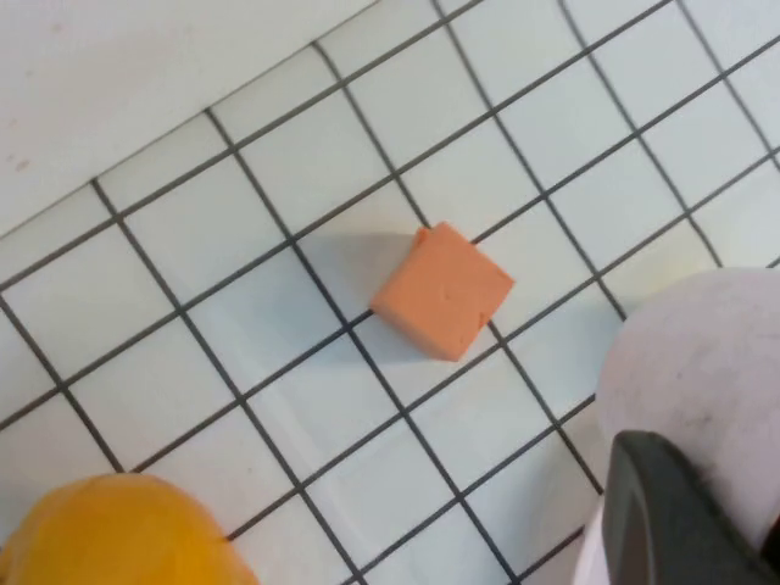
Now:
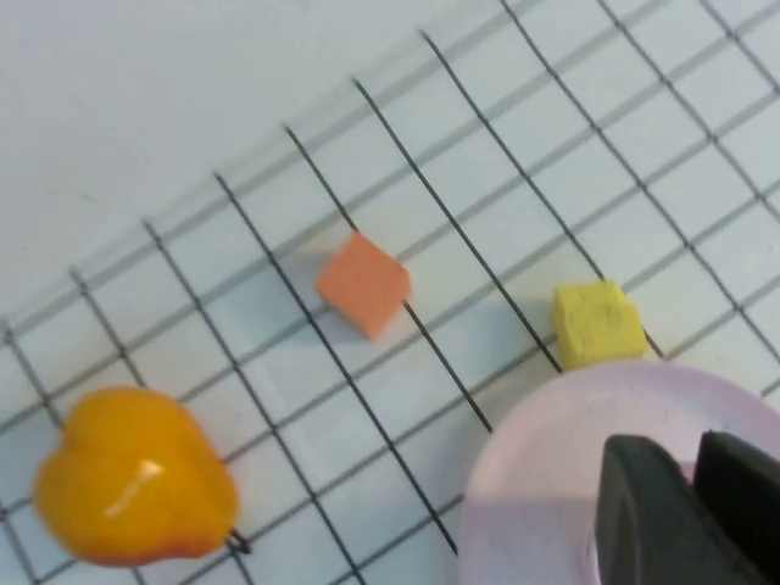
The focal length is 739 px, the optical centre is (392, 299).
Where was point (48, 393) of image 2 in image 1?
out of view
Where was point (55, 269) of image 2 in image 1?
out of view
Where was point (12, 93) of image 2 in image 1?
out of view
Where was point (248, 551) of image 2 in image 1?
out of view
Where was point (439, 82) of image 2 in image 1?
out of view
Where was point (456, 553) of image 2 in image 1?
out of view
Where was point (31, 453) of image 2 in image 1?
out of view
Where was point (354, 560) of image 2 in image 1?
out of view
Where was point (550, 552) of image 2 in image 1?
out of view
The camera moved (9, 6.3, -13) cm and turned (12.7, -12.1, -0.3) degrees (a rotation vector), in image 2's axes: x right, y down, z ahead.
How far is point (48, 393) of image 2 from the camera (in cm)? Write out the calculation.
In image 1: out of view, so can't triangulate
Depth by eye ≈ 43.4 cm
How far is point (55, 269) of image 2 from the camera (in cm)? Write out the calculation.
In image 1: out of view, so can't triangulate
Depth by eye ≈ 43.9 cm
